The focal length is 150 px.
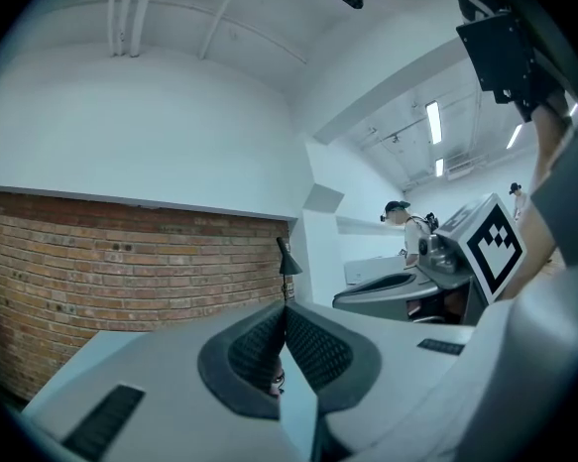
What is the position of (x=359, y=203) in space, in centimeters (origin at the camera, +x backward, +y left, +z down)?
(-187.7, -94.3, -35.7)

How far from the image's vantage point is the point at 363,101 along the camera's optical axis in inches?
32.35

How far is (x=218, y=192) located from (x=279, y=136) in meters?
0.85

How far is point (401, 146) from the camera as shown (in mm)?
2674

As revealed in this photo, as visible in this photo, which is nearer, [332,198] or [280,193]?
[280,193]

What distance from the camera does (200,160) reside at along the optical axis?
0.75 m

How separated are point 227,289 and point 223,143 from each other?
3.134 ft

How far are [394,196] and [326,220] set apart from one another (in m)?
3.57

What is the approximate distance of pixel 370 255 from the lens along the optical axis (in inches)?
87.01

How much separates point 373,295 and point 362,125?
10.033ft

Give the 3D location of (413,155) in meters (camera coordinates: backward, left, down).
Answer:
(-2.974, -3.282, -1.922)

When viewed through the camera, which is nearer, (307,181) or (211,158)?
(211,158)

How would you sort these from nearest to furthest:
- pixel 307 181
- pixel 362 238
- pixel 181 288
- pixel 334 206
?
pixel 181 288, pixel 307 181, pixel 334 206, pixel 362 238

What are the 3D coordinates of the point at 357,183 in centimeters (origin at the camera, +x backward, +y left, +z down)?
(-204.8, -102.0, -69.0)

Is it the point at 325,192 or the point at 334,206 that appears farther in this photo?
the point at 334,206

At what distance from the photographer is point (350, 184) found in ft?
6.15

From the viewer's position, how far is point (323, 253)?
113.1 centimetres

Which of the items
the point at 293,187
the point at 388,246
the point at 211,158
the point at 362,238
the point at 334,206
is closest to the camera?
the point at 211,158

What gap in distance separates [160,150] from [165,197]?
0.986 ft

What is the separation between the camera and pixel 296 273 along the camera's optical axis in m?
0.85

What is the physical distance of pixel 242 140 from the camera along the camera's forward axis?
0.96 meters

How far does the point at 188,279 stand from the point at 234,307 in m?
0.32

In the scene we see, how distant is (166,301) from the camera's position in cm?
60.9
